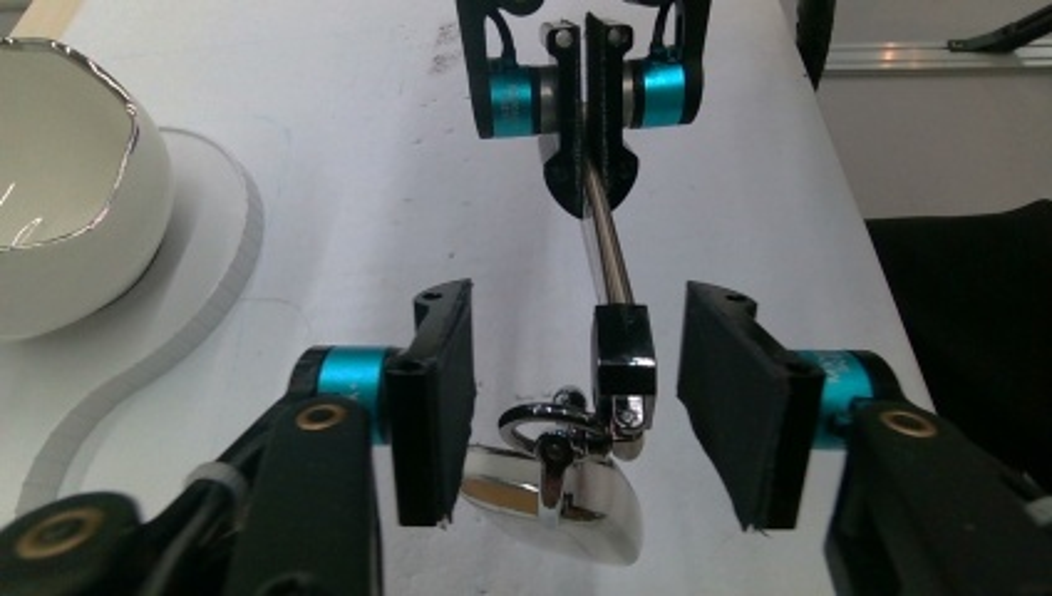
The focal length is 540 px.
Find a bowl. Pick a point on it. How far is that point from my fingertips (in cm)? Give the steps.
Where the fingertips would meet: pixel (572, 333), depth ≈ 11.4 cm
Bowl: pixel (63, 212), depth ≈ 26.7 cm
Ahead = object depth − fingertip depth = 26.7 − 11.4 = 15.3 cm
Right of the fingertips ≈ -24.2 cm
Down from the fingertips ≈ -5.0 cm
Distance = √(ahead² + right² + down²) = √(15.3² + (-24.2)² + (-5.0)²) = 29.1 cm
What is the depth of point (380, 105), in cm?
32.5
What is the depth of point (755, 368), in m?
0.079
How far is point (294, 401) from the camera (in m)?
0.076
